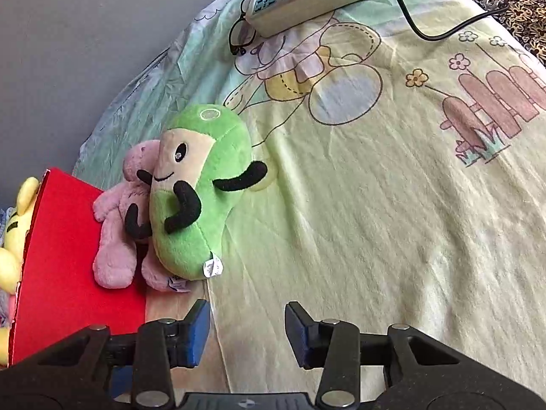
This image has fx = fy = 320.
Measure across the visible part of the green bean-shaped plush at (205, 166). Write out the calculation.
Real size ≈ 11.7 cm
Edges: (157, 254), (235, 113)
Size in pixels = √((235 − 157)² + (254 − 113)²) = 161 px
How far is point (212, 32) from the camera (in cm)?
41.1
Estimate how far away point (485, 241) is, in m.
0.129
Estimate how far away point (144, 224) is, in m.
0.239
